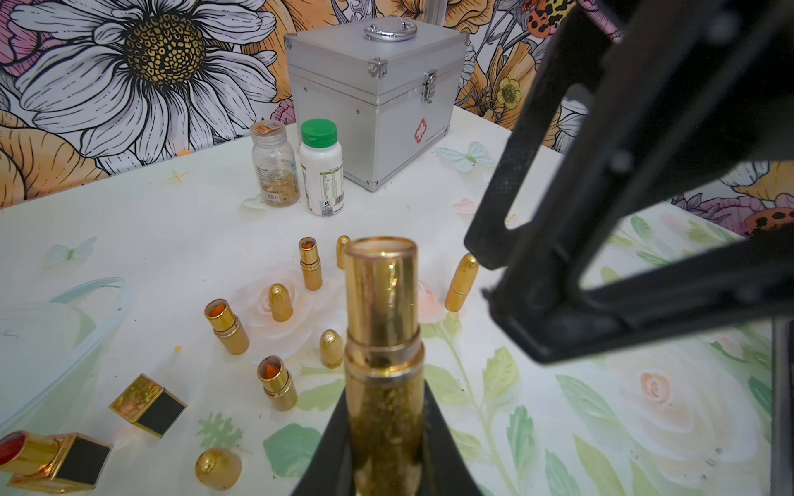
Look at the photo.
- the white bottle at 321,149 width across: 5 centimeters
